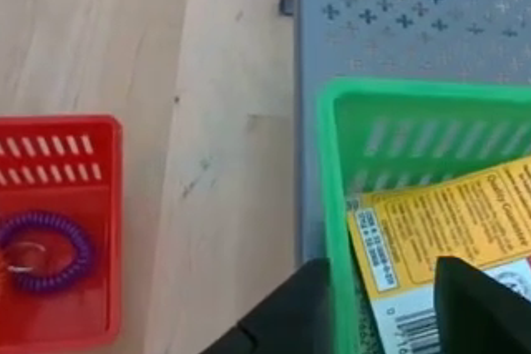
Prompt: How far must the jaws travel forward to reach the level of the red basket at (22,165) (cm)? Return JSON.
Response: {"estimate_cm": 17.3}

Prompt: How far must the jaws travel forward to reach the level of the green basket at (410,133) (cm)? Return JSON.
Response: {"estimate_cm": 5.4}

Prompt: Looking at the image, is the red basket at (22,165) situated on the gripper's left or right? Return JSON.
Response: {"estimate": "left"}

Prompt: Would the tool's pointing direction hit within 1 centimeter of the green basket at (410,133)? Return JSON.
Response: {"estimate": false}

